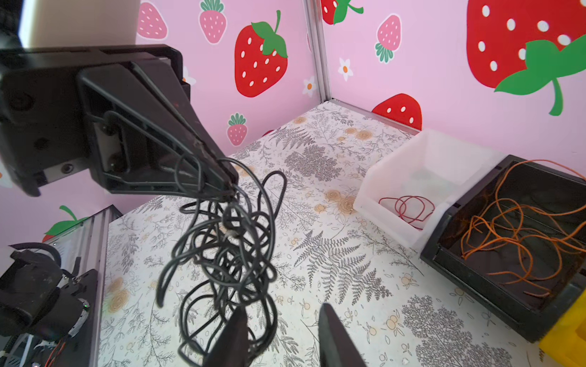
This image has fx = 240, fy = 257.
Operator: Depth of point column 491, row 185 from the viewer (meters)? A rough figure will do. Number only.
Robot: 0.33
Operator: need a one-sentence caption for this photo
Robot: A robot gripper holds a tangled dark cable over a fern-patterned table, with bins of red and orange cables and a pink strawberry-print wall behind.
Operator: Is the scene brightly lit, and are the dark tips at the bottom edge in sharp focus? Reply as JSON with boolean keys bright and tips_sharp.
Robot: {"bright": true, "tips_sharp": false}
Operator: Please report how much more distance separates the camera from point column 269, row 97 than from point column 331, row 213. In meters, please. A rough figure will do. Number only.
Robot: 0.30
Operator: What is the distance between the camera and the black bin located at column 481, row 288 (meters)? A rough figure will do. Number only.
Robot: 0.28
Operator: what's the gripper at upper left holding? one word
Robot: cable
